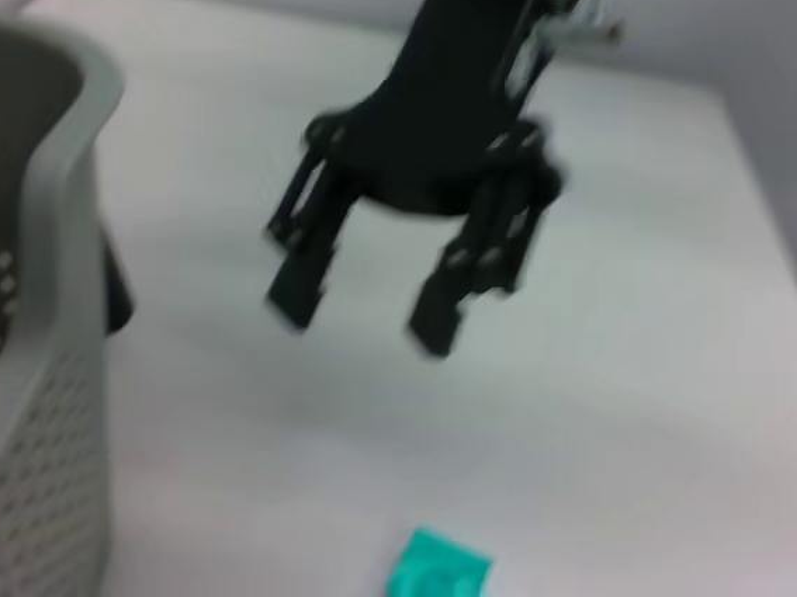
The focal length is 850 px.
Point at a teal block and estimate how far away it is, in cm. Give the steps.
Location: (440, 569)
Edge pixels: (397, 562), (492, 562)
Size in the image = 492 - 397 = 95 px
True size ≈ 3.6 cm
Distance = focal length * true size / size in the image = 850 * 3.6 / 95 = 32.2 cm
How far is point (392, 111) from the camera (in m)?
0.309
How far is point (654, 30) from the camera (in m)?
0.760
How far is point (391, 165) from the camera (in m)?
0.298
